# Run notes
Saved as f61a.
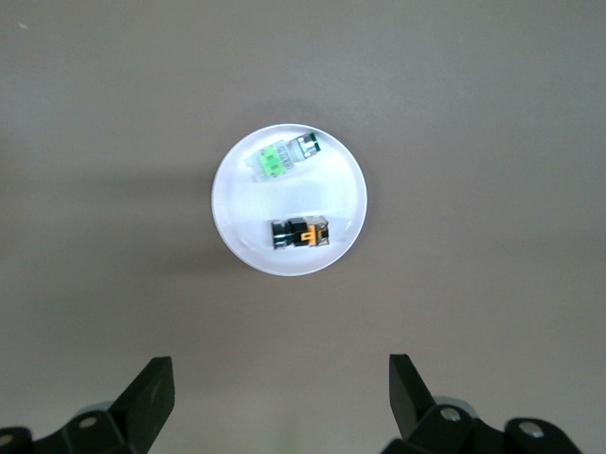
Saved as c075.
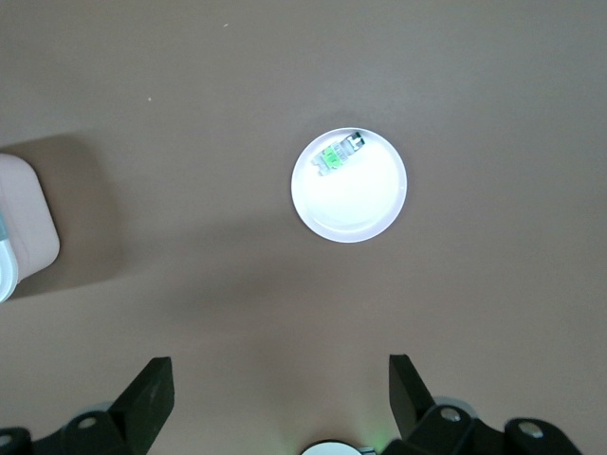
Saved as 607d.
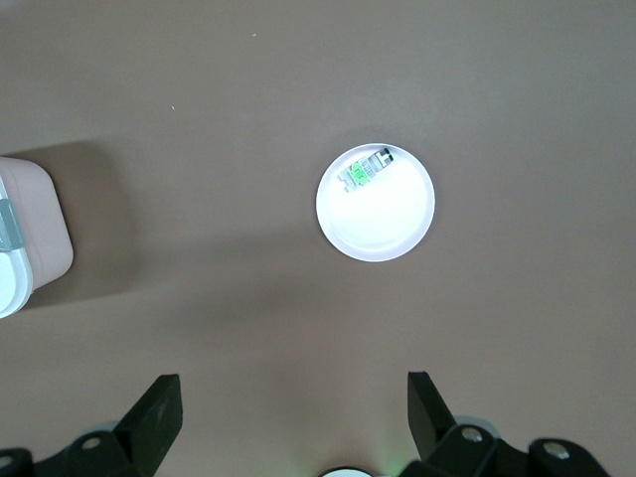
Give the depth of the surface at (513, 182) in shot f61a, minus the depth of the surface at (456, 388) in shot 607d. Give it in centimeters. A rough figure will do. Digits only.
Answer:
-21
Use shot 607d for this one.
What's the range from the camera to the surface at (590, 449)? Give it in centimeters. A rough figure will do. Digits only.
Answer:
68
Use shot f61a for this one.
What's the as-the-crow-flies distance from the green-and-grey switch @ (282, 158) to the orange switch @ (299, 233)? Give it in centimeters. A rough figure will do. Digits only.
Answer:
9
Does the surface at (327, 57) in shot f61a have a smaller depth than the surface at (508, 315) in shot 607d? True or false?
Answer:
True.
